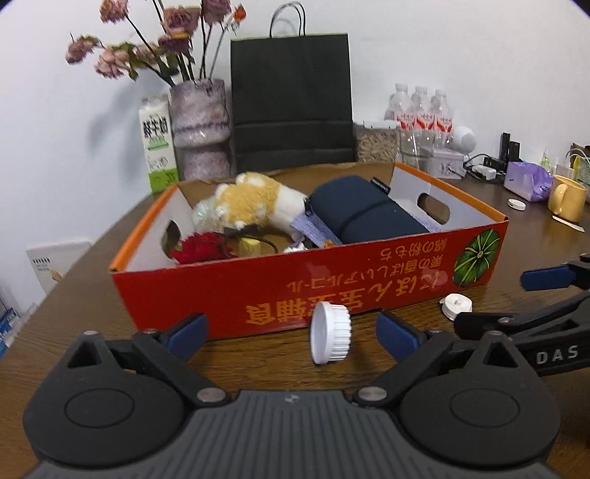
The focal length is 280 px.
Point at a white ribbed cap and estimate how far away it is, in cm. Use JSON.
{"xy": [331, 332], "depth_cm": 15.7}
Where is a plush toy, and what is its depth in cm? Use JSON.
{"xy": [254, 201], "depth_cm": 28.8}
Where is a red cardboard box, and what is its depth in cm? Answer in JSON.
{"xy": [295, 291], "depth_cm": 18.2}
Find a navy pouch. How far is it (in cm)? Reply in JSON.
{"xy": [363, 210], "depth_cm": 24.1}
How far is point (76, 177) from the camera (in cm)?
65.9
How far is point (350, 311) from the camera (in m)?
0.203
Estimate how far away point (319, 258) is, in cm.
17.1
